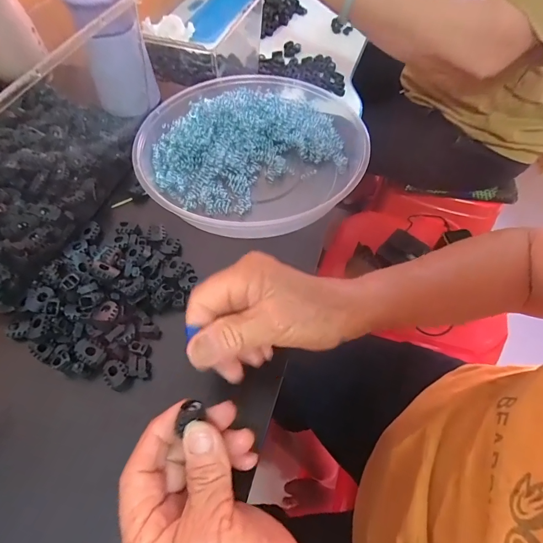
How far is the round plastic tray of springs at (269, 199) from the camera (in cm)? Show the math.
Edges: (132, 156), (370, 156)
Real size ≈ 25.8 cm
Size in the image = 370 − 132 = 238 px
Focal length ≈ 360 px
Depth = focal length × real size / size in the image = 360 × 25.8 / 238 = 39.0 cm
